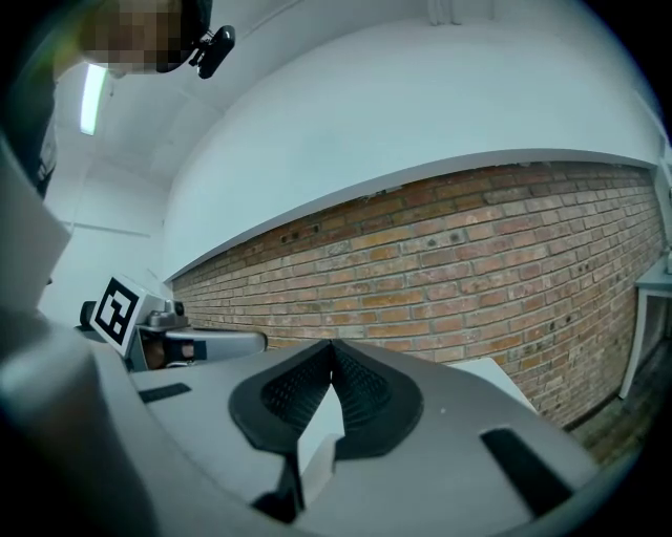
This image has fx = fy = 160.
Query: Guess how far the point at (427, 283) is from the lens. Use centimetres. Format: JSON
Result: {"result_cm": 50.6}
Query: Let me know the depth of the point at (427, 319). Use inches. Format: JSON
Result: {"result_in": 19.6}
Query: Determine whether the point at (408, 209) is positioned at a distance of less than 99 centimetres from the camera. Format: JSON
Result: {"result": true}
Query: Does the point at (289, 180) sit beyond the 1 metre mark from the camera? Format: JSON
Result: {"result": false}
